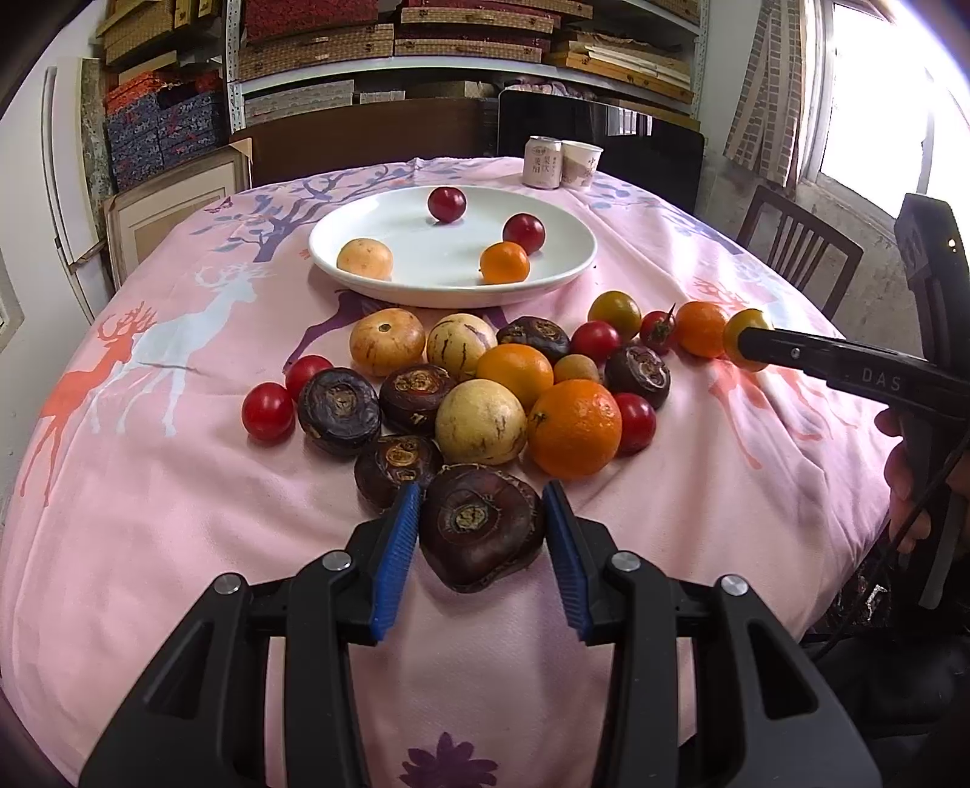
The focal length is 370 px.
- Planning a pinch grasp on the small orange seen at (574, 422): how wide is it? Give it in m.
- 0.041 m wide.
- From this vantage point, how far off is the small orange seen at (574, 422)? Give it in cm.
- 14.9 cm.
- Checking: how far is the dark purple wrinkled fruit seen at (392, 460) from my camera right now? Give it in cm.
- I'd say 14.7 cm.
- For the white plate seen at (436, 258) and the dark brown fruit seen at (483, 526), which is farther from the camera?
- Probably the white plate.
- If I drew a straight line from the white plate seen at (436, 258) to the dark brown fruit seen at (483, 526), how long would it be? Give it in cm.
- The distance is about 26.3 cm.
